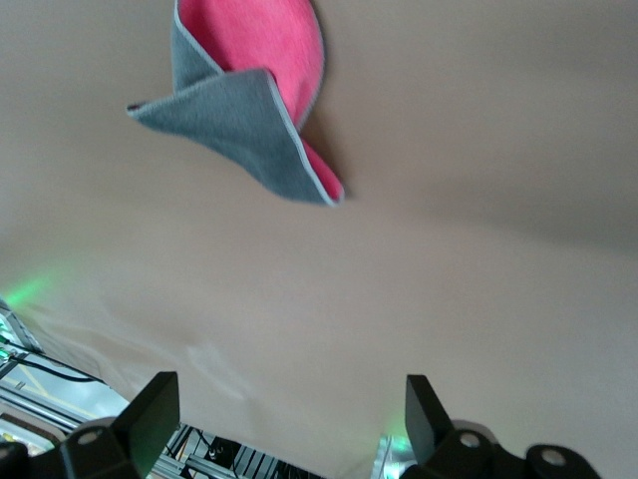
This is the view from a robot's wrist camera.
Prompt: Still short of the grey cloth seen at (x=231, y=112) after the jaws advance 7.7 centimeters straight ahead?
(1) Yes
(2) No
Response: (1)

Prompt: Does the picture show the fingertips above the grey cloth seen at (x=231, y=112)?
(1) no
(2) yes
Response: (1)

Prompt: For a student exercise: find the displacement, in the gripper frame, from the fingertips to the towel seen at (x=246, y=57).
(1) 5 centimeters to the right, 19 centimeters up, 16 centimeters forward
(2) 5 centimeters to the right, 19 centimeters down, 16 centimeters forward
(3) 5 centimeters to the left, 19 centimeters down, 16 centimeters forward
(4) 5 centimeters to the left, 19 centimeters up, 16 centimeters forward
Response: (4)

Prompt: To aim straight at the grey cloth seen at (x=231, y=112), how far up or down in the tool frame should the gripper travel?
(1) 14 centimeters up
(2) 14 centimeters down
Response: (1)

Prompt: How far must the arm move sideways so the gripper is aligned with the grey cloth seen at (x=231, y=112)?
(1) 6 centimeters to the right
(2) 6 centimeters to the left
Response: (2)

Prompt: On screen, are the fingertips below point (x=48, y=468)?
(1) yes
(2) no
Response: (2)

